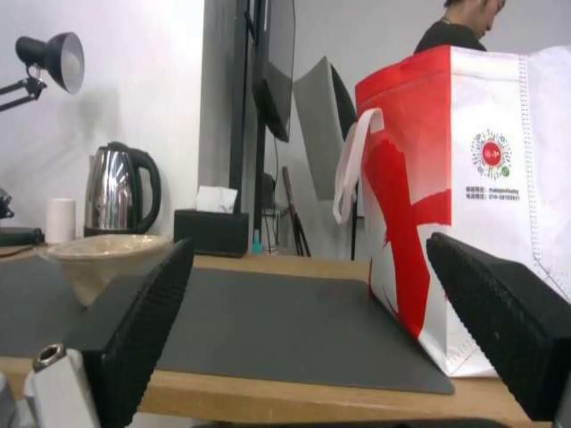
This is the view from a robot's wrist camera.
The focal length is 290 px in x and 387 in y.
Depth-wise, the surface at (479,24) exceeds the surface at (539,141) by 85.3 centimeters.
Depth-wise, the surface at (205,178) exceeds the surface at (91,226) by 18.6 centimeters.
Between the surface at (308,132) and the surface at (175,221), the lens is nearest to the surface at (175,221).
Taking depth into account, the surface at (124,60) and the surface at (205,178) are 39.1 centimeters apart.
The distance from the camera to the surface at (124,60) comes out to 95.4 centimeters.
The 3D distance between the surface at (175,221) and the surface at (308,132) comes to 145.2 centimeters.
